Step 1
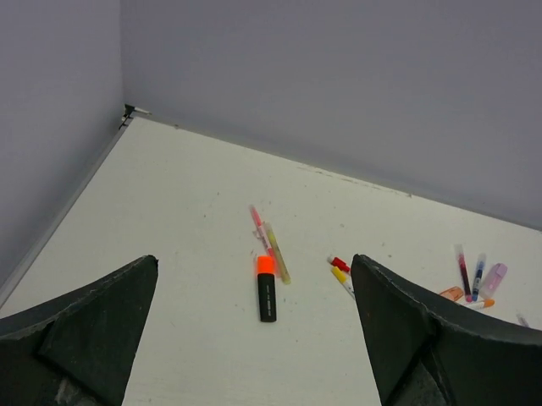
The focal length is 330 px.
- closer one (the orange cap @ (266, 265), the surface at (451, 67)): The orange cap @ (266, 265).
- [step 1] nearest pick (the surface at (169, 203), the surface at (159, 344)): The surface at (159, 344).
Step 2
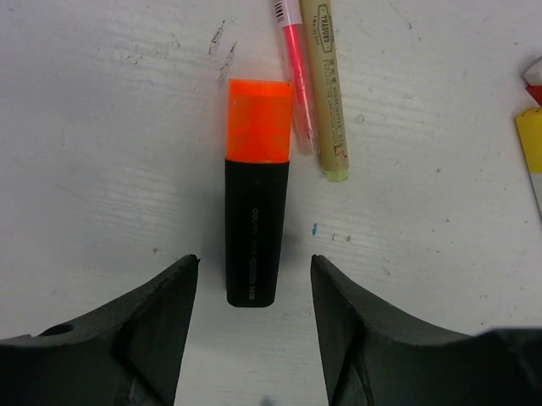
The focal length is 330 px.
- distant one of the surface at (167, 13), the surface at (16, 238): The surface at (16, 238).
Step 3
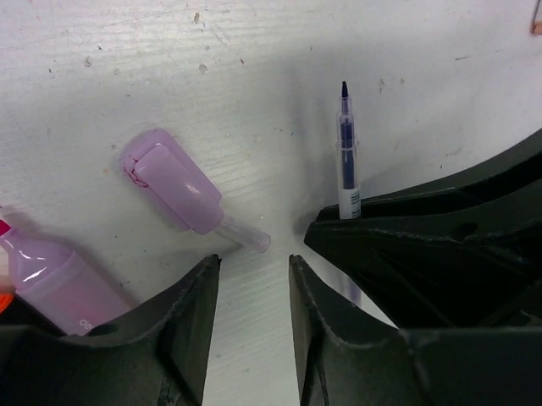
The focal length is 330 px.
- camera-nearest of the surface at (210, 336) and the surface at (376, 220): The surface at (210, 336).
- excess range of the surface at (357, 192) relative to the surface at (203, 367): 4.1 centimetres.
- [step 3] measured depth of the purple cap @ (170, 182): 12.7 centimetres.
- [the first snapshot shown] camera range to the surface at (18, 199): 44.8 centimetres.
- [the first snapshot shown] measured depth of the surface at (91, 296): 9.4 centimetres.
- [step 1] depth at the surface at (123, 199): 55.4 centimetres.
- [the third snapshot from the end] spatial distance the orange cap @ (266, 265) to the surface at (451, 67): 49.8 centimetres.
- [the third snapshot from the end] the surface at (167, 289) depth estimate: 47.3 centimetres.
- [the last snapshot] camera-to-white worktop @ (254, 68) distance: 14.5 centimetres.
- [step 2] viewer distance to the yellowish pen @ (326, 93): 14.0 centimetres.
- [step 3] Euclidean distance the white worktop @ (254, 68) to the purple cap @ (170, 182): 6.3 centimetres.
